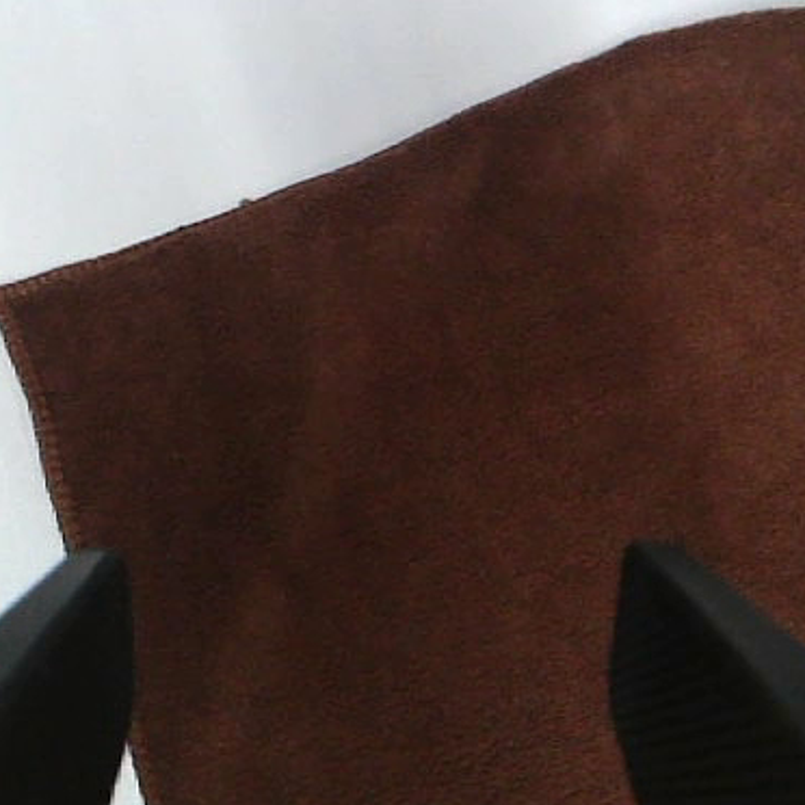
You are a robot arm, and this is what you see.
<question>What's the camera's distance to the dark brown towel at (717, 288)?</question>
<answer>27.8 cm</answer>
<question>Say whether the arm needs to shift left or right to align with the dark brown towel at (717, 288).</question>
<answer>Right</answer>
